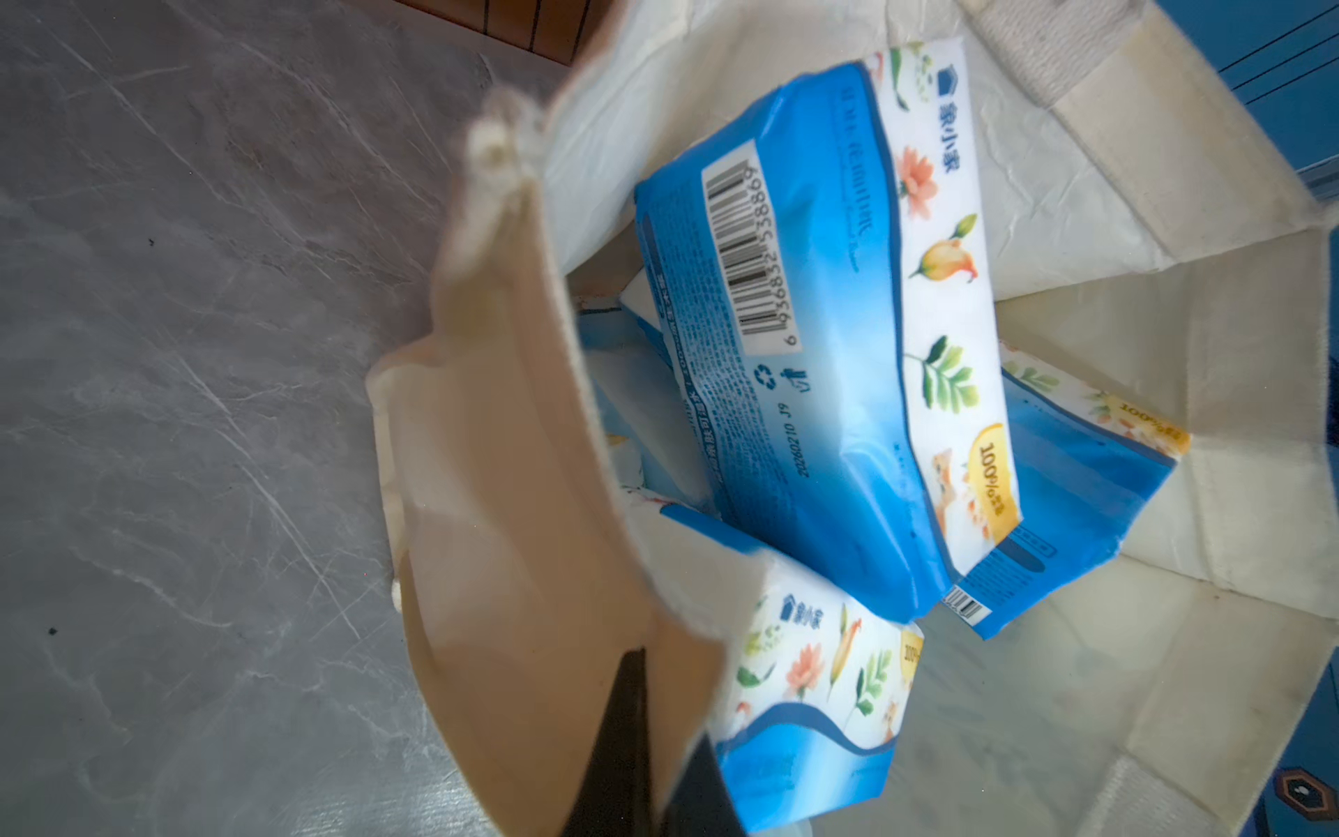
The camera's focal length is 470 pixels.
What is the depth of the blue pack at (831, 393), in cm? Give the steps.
Actual span: about 12.0 cm
Opposite edges: (792, 81), (858, 598)
Apparent span = sqrt((858 - 792)^2 + (598 - 81)^2) = 521 px
Distance = focal length * actual span / apparent span = 470 * 12.0 / 521 = 10.8 cm
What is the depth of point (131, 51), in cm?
28.6
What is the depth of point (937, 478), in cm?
12.7
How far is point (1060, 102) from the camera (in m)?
0.13
